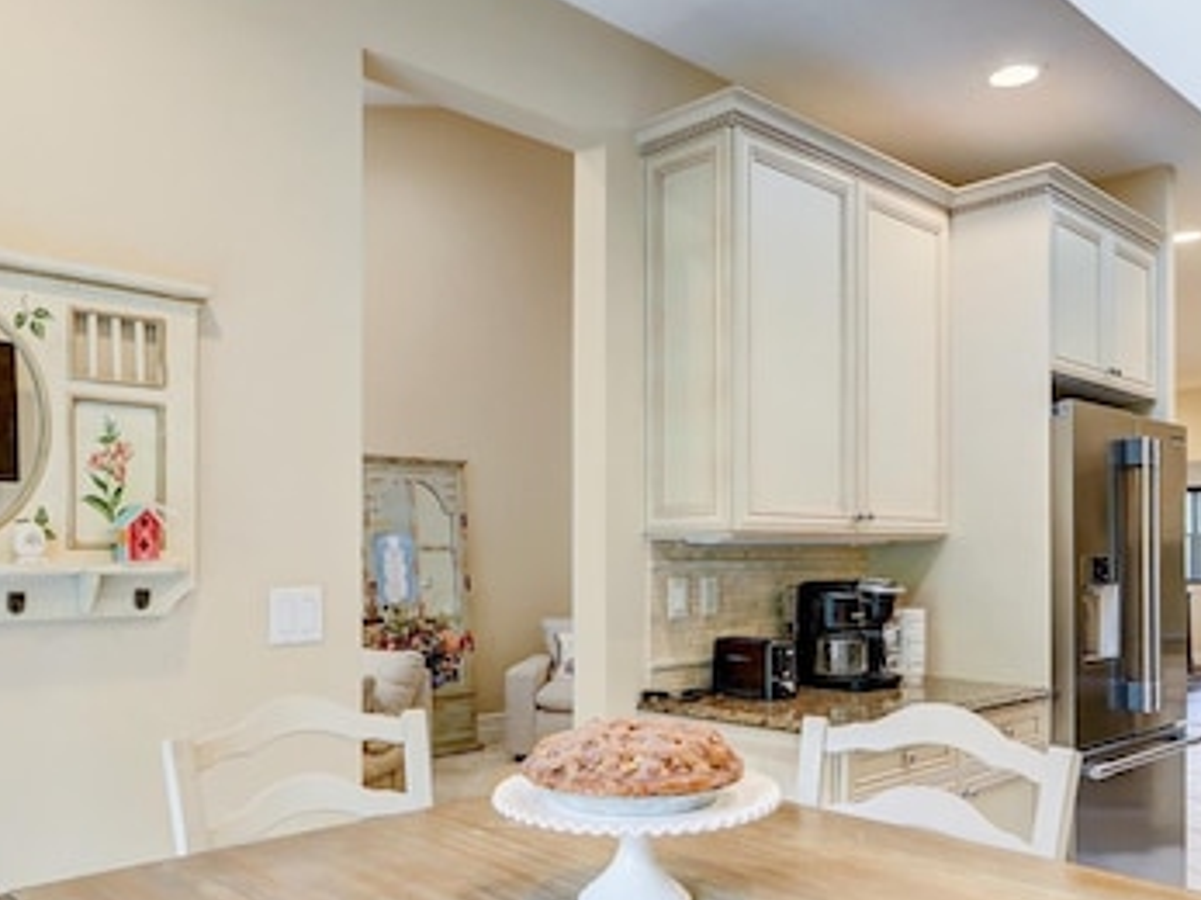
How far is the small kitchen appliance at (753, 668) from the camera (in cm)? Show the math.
Endpoints: (710, 668), (796, 668)
Actual size ≈ 24.9 cm
Size in pixels = 796 - 710 = 86 px
Focal length ≈ 1040 px
Distance = focal length · actual size / size in pixels = 1040 · 24.9 / 86 = 301.1 cm
